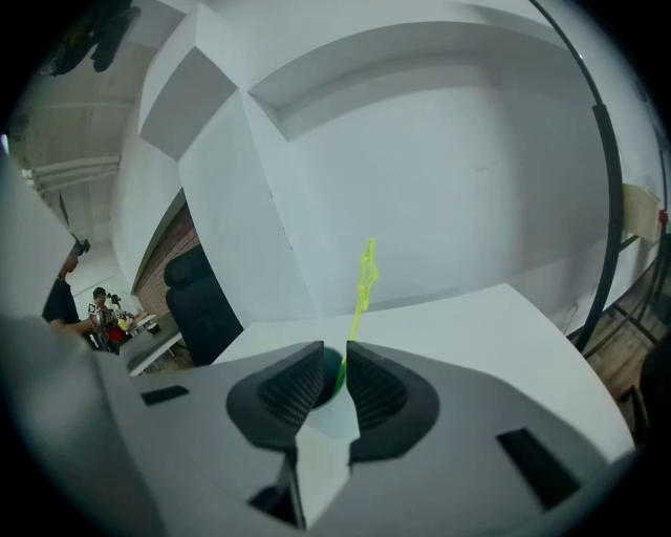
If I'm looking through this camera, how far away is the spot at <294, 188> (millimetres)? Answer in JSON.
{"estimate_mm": 456}
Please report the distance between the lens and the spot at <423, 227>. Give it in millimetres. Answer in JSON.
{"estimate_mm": 456}
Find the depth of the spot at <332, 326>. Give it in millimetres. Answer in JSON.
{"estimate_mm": 391}
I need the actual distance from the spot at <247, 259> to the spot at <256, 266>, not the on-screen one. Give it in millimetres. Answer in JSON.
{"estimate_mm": 37}
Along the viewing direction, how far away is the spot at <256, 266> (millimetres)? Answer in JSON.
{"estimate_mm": 453}
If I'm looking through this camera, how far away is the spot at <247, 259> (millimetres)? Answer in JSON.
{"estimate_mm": 453}
